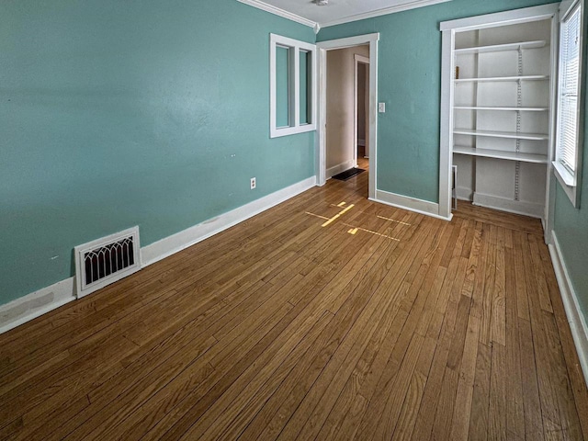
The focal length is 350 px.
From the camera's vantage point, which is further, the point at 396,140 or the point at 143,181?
the point at 396,140

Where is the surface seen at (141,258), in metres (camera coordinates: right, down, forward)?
(-1.30, 0.33, 3.02)

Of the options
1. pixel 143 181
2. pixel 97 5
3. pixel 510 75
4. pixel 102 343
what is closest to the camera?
pixel 102 343

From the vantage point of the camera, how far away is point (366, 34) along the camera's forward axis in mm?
4441

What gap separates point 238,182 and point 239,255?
1079 mm

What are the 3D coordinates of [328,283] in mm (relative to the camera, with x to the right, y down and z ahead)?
(265, 484, 2723)

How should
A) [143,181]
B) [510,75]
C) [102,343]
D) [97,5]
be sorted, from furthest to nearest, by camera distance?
1. [510,75]
2. [143,181]
3. [97,5]
4. [102,343]

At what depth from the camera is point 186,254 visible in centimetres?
329

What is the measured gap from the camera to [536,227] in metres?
3.74

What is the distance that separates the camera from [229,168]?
384 cm

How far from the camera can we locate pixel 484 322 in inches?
87.4

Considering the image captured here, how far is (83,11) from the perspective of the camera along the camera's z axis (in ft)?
7.80

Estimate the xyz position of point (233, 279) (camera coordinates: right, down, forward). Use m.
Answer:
(-0.48, 0.47, 2.81)

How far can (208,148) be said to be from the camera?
3543mm

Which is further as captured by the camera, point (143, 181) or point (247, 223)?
point (247, 223)

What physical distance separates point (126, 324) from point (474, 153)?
393 centimetres

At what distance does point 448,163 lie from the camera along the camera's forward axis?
4012mm

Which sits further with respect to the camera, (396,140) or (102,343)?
(396,140)

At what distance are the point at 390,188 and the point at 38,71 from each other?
3.80 metres

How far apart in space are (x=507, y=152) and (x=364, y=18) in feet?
7.80

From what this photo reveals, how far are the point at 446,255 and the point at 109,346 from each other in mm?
2700

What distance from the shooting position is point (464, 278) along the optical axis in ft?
9.04

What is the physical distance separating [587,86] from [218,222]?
316 centimetres
